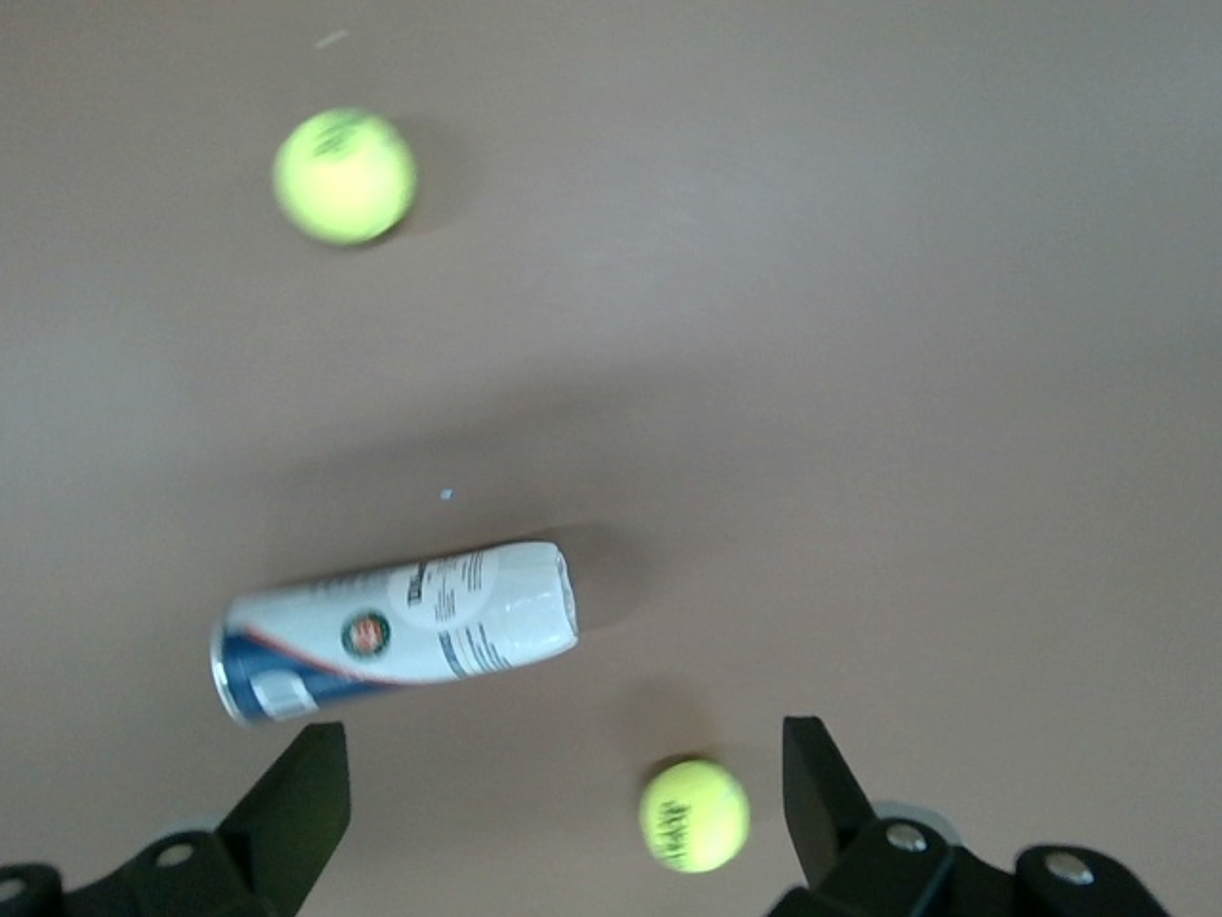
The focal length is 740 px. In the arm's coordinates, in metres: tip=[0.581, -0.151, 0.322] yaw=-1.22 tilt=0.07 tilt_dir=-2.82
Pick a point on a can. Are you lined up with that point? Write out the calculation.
Can: at (308, 648)
Where the gripper would land: (594, 460)
Gap right in the picture ≈ -0.170 m
Gap up in the picture ≈ -0.097 m
Picture right, in the arm's axes = (cos(yaw), sin(yaw)) = (cos(-1.22), sin(-1.22)) = (0.344, -0.939)
Picture up, in the arm's axes = (-sin(yaw), cos(yaw)) = (0.939, 0.344)
Move = gap right · picture right + gap up · picture up = -0.170 · (0.344, -0.939) + (-0.097) · (0.939, 0.344) = (-0.150, 0.126) m
Goal = tip + move = (0.581, -0.151) + (-0.150, 0.126) = (0.431, -0.025) m
Distance to move = √((-0.150)² + 0.126²) = 0.196 m
Lined up (within 0.02 m)? 0.196 ≥ 0.02, so no
